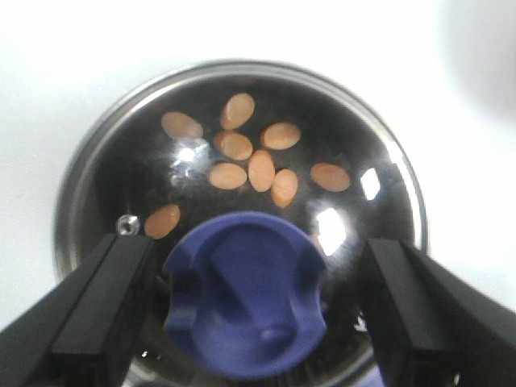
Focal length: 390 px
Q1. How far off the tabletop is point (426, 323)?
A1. about 7.7in

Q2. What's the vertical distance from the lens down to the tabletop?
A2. about 10.5in

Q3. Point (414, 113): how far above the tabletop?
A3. about 0.0in

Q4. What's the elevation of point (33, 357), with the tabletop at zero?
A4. about 8.1in

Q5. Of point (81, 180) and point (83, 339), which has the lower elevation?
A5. point (81, 180)

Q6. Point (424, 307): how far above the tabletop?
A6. about 7.5in

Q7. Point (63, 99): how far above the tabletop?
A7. about 0.0in

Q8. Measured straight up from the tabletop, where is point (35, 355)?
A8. about 8.1in

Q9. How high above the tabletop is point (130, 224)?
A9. about 1.6in

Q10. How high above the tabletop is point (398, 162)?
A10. about 3.7in

